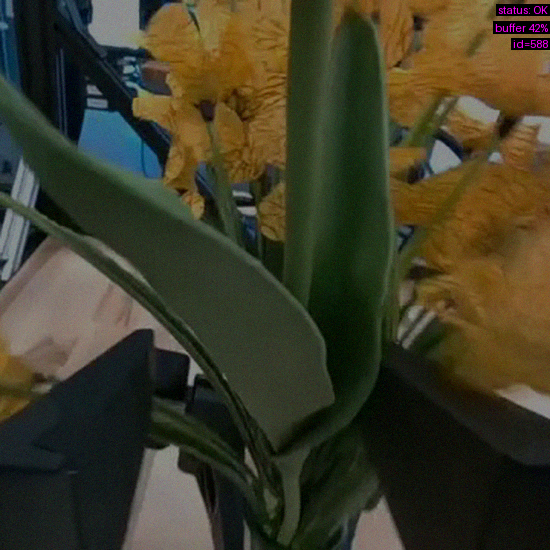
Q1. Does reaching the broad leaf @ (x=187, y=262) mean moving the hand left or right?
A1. left

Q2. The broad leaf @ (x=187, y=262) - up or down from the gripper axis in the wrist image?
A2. up

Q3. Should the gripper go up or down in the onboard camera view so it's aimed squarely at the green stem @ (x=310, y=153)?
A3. up

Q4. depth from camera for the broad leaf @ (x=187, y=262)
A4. approximately 6.1 cm

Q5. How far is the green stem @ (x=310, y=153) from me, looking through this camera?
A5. approximately 7.2 cm

